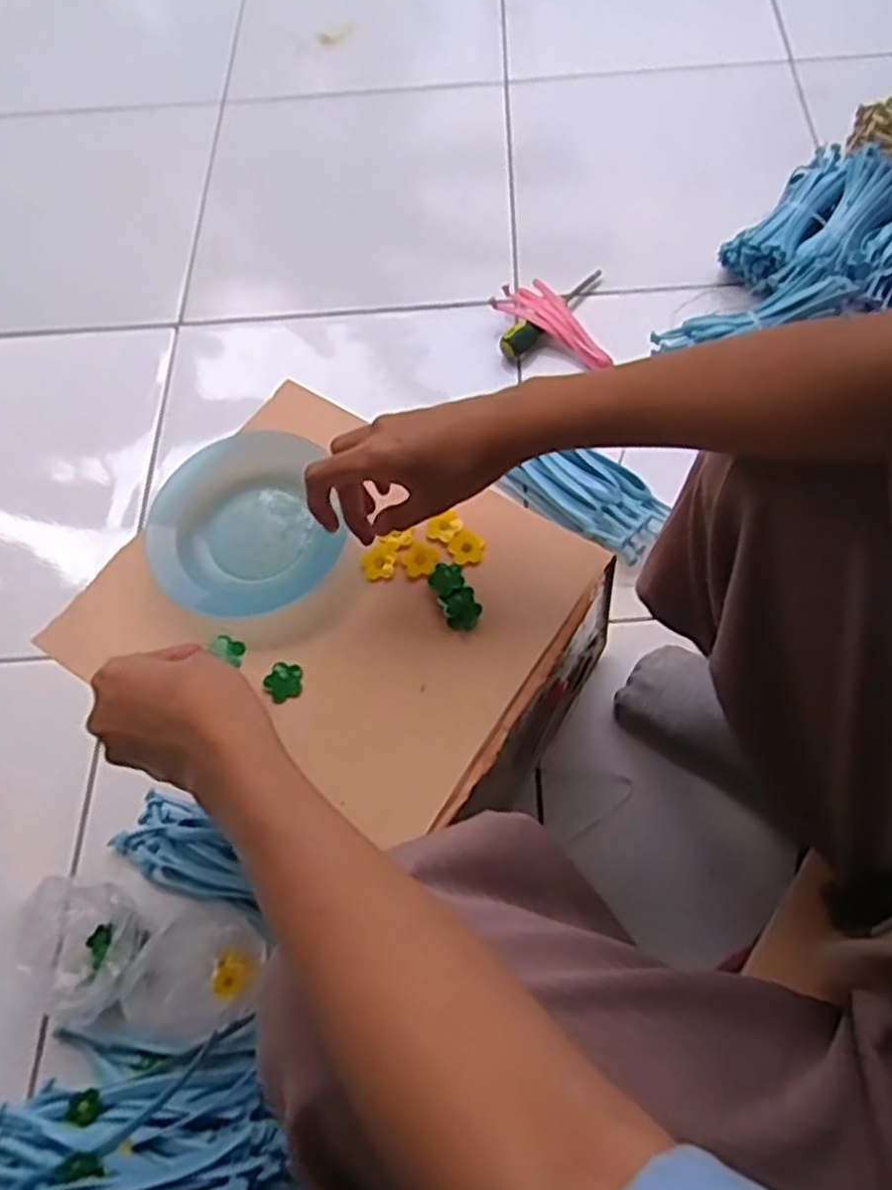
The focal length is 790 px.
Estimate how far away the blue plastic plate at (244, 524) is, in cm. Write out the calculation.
Opposite edges: (143, 537), (345, 538)
Actual span ≈ 13.3 cm
Span in the image = √((345 - 143)² + (538 - 537)²) = 202 px
Distance = focal length × actual span / span in the image = 790 × 13.3 / 202 = 52.0 cm
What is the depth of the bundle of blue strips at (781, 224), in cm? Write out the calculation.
Opposite edges: (844, 159), (728, 279)
Actual span ≈ 19.6 cm
Span in the image = √((844 - 728)² + (279 - 159)²) = 167 px
Distance = focal length × actual span / span in the image = 790 × 19.6 / 167 = 92.7 cm
